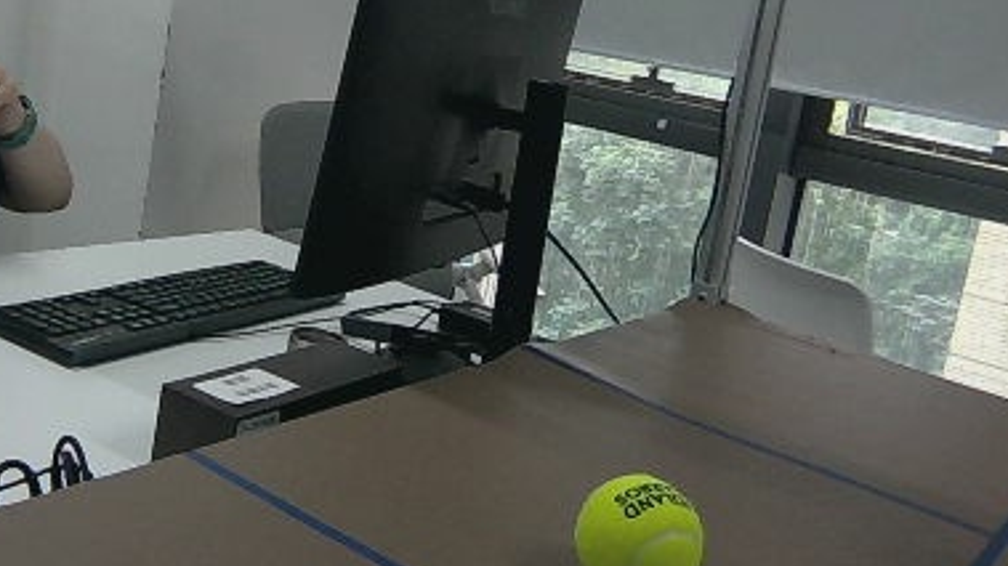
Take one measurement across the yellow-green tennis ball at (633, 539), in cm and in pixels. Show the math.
Real size ≈ 6.8 cm
Opposite edges: (575, 539), (703, 539)
Size in pixels = 703 − 575 = 128 px
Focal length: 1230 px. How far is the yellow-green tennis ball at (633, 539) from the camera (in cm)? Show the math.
Distance from the camera = focal length × real size ÷ size in pixels = 1230 × 6.8 ÷ 128 = 65.3 cm
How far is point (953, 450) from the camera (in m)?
1.02
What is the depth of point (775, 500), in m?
0.85
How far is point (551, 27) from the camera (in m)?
1.33
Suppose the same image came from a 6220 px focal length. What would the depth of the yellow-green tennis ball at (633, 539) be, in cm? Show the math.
Distance from the camera = focal length × real size ÷ size in pixels = 6220 × 6.8 ÷ 128 = 330.4 cm
